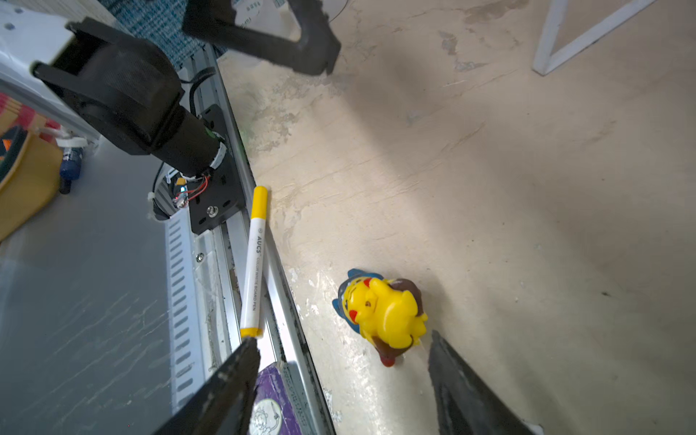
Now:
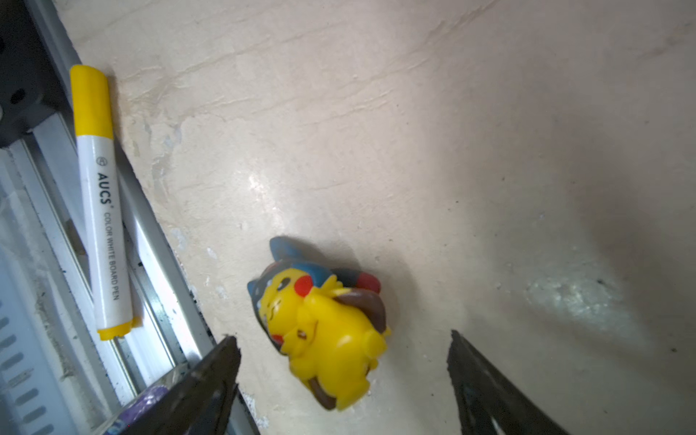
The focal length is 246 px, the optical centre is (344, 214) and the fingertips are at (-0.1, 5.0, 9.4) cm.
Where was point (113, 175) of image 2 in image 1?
[263, 238]
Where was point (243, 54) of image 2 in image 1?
[337, 172]
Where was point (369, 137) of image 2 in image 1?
[409, 206]
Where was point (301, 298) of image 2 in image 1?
[368, 286]
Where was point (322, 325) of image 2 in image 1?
[380, 299]
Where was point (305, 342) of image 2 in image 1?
[370, 309]
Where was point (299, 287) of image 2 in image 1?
[367, 281]
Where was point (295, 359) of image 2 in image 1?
[363, 323]
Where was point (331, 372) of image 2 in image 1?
[386, 330]
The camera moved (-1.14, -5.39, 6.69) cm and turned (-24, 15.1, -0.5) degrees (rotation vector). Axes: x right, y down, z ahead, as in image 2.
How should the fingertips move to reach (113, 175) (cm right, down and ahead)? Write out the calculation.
In image 1: (263, 238)
Lens distortion: small
With the camera's turn undone = (263, 238) rotated by (24, -15.1, 0.5) degrees = (175, 126)
Disparity in x = 175 − 113 = 62 px
Pixels from centre = 175 − 344 = -169 px
Depth = (focal length × move right − pixels from centre × move ahead) / disparity = (246 × (-1.14) − (-169) × 6.69) / 62 = (-280.44 − (-1130.61)) / 62 = 850.17 / 62 = 13.7 cm
Right of the camera ≈ -12.9 cm
Down from the camera ≈ -2.0 cm
From the fingertips = (right, down, depth) − fingertips = (-12.9, -2.0, 13.7) − (-0.1, 5.0, 9.4) = (-12.8, -7.0, 4.3) cm
Between the fingers? no
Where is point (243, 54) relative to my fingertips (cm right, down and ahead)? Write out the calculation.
In image 1: (337, 172)
Lens distortion: small
With the camera's turn undone = (337, 172) rotated by (24, -15.1, 0.5) degrees = (262, 43)
Disparity in x = 262 − 243 = 19 px
Pixels from centre = 262 − 344 = -82 px
Depth = (focal length × move right − pixels from centre × move ahead) / disparity = (246 × (-1.14) − (-82) × 6.69) / 19 = (-280.44 − (-548.58)) / 19 = 268.14 / 19 = 14.1 cm
Right of the camera ≈ -5.9 cm
Down from the camera ≈ -8.6 cm
From the fingertips = (right, down, depth) − fingertips = (-5.9, -8.6, 14.1) − (-0.1, 5.0, 9.4) = (-5.8, -13.6, 4.7) cm
Between the fingers? no
